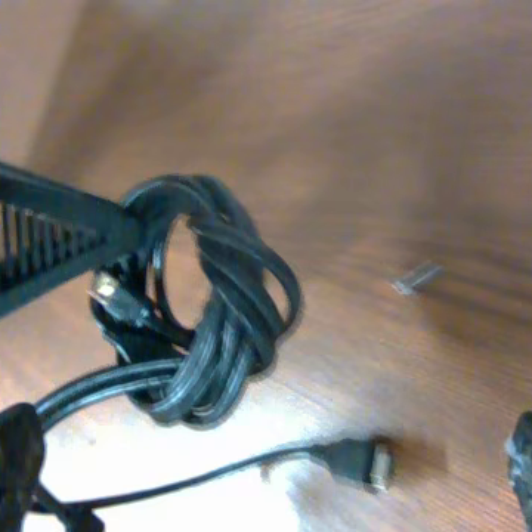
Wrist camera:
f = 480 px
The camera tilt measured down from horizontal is 41 degrees.
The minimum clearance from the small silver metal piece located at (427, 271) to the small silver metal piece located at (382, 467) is 7.2 centimetres.
